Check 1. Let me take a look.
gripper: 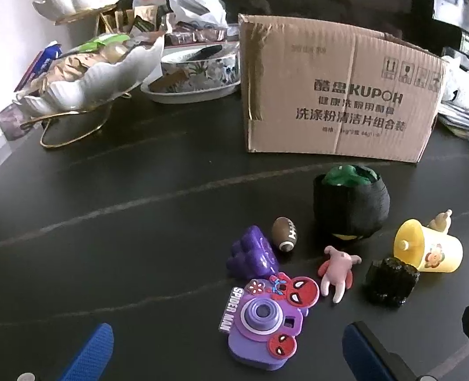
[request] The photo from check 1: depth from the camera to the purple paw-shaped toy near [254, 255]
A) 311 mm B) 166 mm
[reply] B
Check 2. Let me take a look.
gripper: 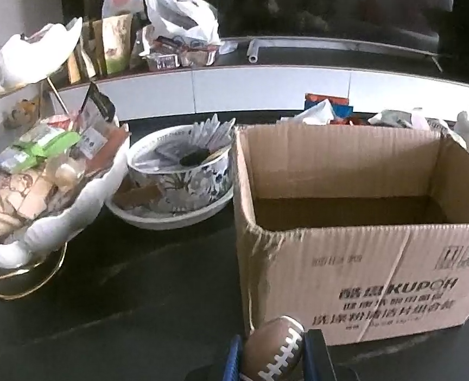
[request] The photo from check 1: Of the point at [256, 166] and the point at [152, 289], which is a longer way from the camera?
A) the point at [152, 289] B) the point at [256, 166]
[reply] B
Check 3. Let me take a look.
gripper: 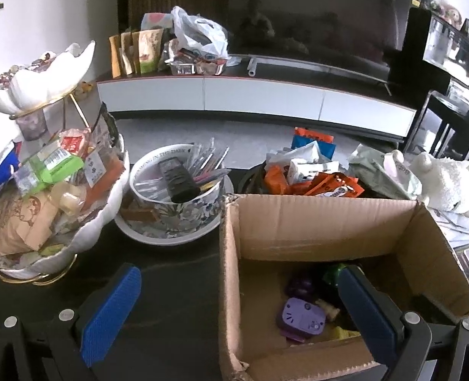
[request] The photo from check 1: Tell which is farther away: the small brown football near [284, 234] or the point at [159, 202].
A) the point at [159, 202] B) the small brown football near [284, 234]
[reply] A
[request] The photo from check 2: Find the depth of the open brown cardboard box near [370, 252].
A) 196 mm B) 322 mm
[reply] A
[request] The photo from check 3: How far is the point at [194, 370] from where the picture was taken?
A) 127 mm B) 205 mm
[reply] B
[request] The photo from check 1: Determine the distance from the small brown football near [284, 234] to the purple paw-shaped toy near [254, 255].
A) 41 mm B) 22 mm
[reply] A
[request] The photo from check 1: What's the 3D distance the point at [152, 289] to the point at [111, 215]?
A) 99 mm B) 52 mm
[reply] A
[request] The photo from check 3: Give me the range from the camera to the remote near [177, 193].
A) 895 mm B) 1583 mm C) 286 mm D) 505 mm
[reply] C
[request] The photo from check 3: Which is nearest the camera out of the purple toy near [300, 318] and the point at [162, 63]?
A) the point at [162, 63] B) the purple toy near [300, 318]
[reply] B
